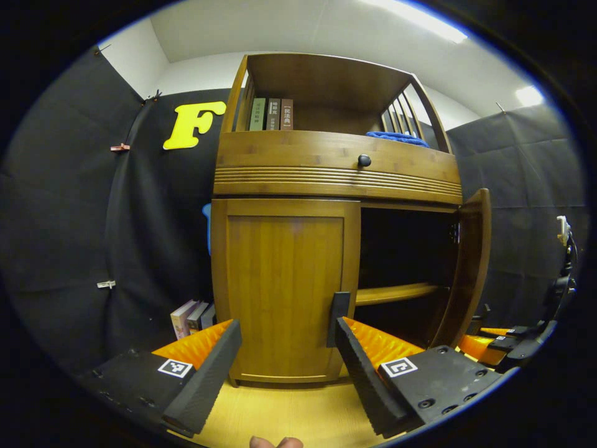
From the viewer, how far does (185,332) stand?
0.47 metres

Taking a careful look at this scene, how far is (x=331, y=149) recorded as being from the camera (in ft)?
1.22

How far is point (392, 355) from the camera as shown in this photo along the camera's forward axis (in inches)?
3.11

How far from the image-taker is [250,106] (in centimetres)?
56.8

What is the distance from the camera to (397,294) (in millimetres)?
397

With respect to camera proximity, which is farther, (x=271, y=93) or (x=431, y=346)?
(x=271, y=93)

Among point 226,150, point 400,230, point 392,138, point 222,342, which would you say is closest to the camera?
point 222,342

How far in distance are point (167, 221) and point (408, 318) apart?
1.03 m

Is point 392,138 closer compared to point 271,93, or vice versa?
point 392,138

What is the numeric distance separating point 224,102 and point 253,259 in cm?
93.7

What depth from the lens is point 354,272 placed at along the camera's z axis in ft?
1.21

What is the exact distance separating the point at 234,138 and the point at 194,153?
536 millimetres

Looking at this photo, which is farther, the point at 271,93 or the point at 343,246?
the point at 271,93

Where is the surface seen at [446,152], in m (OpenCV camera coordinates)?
(0.401, -0.218, 0.394)

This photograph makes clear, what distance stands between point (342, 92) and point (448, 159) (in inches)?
20.90

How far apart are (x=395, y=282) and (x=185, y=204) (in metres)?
0.84

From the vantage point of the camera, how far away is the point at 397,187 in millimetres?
371

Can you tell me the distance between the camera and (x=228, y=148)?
357mm

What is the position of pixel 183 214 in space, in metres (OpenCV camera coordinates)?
(-0.485, -0.049, 0.743)

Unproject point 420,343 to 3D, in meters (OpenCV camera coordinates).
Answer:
(0.388, 0.417, 0.424)

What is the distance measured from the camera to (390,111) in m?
0.68

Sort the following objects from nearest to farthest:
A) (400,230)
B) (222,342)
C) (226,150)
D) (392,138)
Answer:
(222,342) < (226,150) < (392,138) < (400,230)

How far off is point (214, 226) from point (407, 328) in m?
0.69
